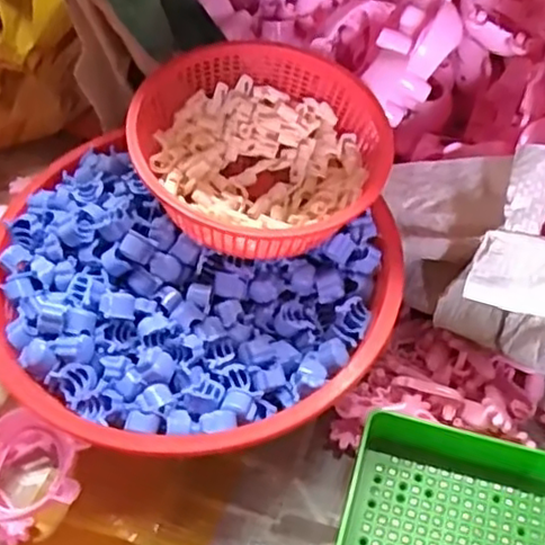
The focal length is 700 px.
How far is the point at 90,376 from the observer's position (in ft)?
1.161

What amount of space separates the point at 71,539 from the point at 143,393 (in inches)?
3.75

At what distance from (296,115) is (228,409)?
176 mm

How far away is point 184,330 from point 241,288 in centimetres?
4.0

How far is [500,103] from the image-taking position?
455 millimetres

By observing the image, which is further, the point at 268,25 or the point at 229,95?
the point at 268,25

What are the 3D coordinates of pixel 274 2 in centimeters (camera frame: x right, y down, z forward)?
(0.1, -18.7, 48.9)

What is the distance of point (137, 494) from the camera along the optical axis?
15.10 inches

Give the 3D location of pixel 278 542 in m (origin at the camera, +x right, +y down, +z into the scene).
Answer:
(0.003, 0.144, 0.367)

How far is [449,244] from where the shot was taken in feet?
1.241

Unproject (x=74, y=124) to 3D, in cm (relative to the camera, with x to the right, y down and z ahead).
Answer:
(-15.4, -11.5, 54.7)

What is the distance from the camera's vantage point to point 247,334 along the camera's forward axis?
0.380 m

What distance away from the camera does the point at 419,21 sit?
0.428 m

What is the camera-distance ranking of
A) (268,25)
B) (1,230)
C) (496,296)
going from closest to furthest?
(496,296)
(1,230)
(268,25)

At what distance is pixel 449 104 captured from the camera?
0.473 metres

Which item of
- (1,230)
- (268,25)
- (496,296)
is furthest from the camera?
(268,25)

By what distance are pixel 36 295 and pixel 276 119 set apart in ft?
0.553

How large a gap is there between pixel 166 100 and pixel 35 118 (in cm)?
18.4

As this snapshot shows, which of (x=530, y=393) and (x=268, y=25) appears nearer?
(x=530, y=393)

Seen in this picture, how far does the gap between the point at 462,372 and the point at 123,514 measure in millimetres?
209

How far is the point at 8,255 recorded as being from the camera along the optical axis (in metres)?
0.382

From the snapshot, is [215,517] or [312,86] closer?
[215,517]

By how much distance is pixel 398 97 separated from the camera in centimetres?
42.2
